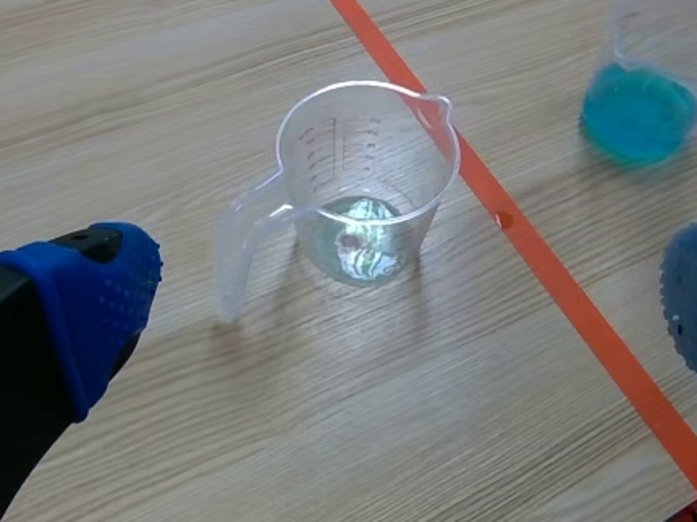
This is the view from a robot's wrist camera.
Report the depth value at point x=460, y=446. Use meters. It's about 0.335 meters away.
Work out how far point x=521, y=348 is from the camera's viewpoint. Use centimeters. Estimated at 36.4 centimeters.
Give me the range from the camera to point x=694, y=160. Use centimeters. Roughly 43.8 centimeters.
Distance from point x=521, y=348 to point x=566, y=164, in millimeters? Approximately 145 millimeters.
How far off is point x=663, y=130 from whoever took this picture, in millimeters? Depth: 403 millimeters.
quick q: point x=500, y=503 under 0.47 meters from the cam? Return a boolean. True
